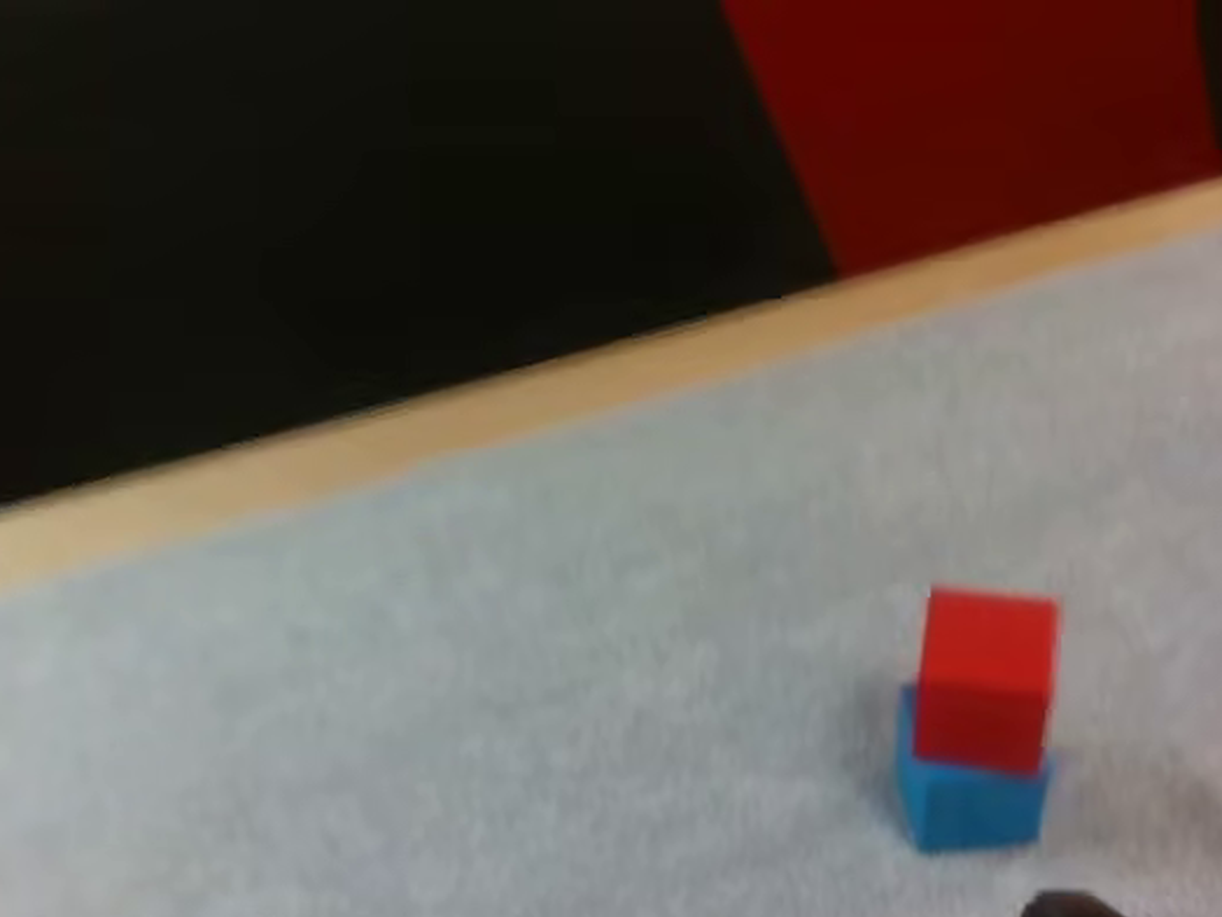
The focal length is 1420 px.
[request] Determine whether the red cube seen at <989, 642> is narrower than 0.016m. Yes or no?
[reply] No.
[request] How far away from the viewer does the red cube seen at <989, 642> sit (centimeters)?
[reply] The camera is 43.3cm from the red cube seen at <989, 642>.
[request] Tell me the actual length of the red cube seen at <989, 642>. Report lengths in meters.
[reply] Maybe 0.053m.
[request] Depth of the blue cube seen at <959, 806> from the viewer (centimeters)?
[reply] About 45.3cm.
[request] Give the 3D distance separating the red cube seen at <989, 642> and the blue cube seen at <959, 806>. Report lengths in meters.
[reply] Looks like 0.057m.
